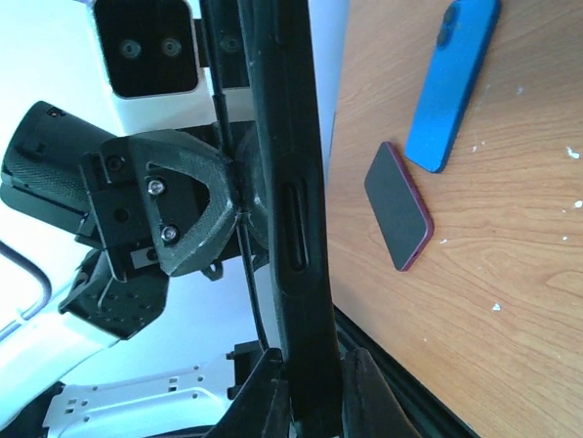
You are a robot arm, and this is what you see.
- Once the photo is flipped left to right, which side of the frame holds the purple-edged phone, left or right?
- left
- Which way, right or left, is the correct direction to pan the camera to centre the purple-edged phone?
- right
